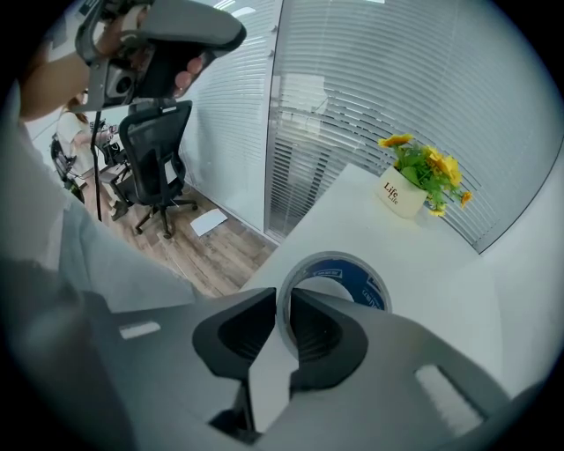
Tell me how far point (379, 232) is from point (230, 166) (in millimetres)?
858

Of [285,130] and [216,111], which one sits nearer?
[285,130]

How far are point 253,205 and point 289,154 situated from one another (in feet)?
1.488

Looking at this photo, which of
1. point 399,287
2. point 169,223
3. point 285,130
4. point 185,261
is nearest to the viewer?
point 399,287

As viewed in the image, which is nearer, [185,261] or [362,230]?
[362,230]

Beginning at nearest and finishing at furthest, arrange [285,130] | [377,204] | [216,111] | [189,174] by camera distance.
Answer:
1. [377,204]
2. [285,130]
3. [216,111]
4. [189,174]

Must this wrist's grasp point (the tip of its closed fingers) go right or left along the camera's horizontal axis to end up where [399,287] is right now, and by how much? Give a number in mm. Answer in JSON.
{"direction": "right", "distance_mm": 173}

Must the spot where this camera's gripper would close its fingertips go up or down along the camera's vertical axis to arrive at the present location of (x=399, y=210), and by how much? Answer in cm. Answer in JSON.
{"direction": "up", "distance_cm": 8.1}

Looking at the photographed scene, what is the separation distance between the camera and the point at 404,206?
224 mm

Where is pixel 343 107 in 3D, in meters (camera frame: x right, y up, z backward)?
(0.190, 0.368, -0.324)

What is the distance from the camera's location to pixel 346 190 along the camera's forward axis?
275 mm

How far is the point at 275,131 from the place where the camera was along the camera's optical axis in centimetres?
50.6

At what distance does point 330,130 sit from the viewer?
1.297 ft

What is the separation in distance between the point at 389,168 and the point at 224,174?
0.936 metres

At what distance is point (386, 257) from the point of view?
0.174 m

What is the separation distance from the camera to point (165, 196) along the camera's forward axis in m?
0.748

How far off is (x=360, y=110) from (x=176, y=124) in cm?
97.7

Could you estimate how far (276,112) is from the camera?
0.445 m

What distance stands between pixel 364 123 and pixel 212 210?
1.240 m

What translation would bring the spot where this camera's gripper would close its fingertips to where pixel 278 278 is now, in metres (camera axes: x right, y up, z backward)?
(0.002, -0.010, -0.037)

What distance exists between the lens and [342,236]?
193 millimetres

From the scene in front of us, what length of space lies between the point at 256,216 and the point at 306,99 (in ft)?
2.463

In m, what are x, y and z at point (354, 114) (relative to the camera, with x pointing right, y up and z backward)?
(0.223, 0.340, -0.319)

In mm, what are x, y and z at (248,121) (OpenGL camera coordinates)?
(-162, 476, -520)

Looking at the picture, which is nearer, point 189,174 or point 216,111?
point 216,111

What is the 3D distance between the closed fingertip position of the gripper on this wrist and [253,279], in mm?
44

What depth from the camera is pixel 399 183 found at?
0.721ft
